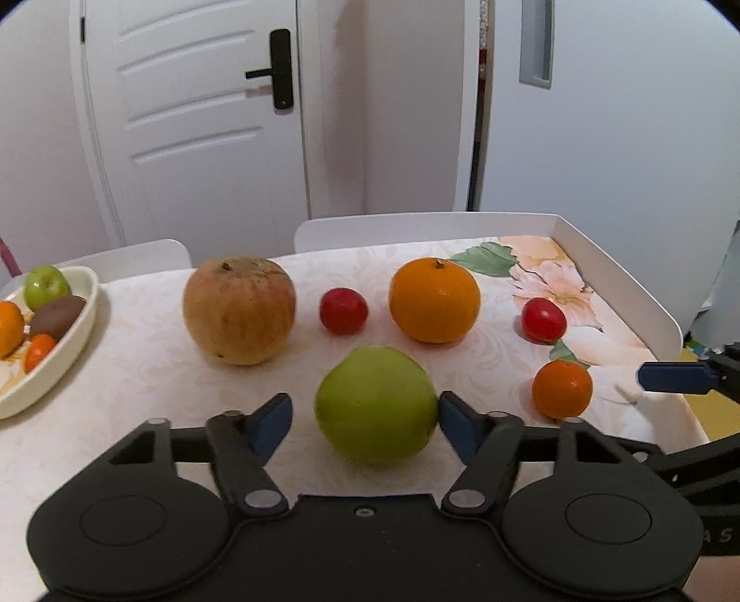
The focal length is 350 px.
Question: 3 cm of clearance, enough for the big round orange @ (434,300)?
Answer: no

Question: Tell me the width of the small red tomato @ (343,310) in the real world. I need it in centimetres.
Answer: 3.3 cm

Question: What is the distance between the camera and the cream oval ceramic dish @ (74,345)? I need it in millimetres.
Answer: 193 mm

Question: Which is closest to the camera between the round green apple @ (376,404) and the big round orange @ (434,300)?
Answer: the round green apple

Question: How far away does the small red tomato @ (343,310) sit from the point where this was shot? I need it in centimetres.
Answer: 22.4 cm

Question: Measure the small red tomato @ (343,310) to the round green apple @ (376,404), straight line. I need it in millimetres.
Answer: 105 mm

